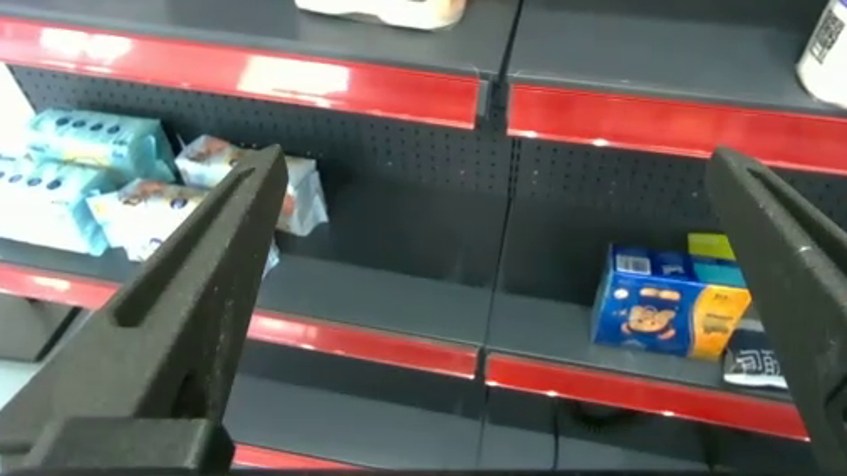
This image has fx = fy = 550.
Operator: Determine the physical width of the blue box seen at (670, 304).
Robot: About 162 mm, judging by the image.
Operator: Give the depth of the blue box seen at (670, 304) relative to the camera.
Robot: Close to 619 mm.
